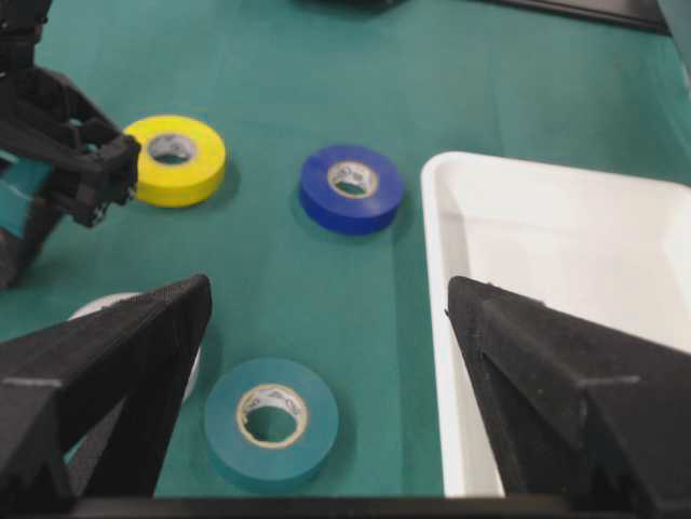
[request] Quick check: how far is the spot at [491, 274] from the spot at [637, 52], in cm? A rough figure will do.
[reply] Approximately 38 centimetres
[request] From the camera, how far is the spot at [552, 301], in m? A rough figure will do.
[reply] Approximately 0.48 metres
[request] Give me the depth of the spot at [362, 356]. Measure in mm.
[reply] Approximately 422 millimetres
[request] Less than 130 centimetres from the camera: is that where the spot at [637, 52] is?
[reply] Yes
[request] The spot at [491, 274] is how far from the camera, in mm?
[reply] Approximately 482 millimetres
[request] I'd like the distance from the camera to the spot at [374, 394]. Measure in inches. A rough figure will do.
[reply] Approximately 16 inches
